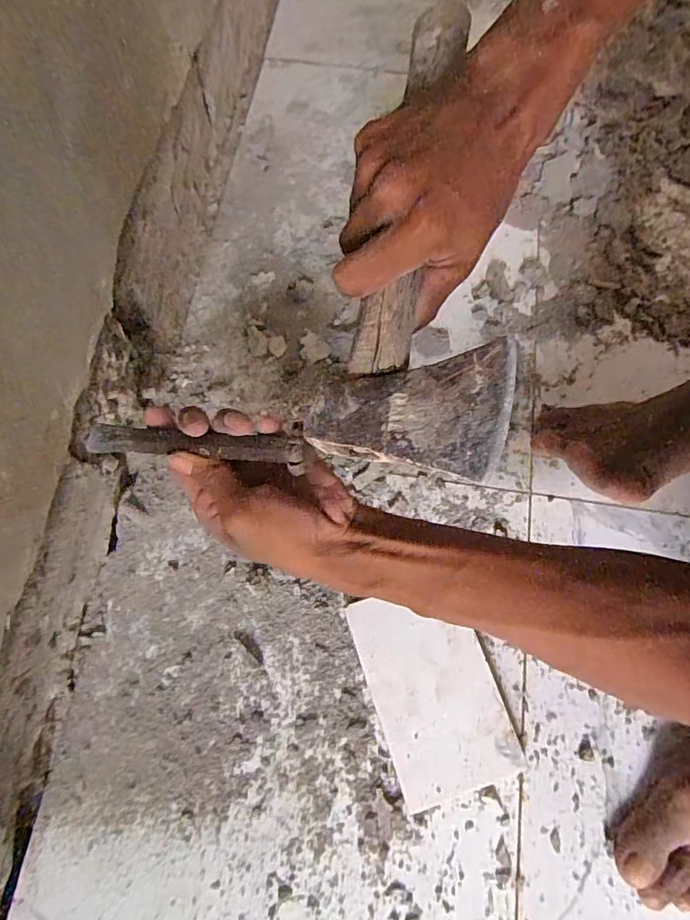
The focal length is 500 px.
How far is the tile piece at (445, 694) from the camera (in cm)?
36.6
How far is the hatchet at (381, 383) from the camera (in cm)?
26.3
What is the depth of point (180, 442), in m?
0.300
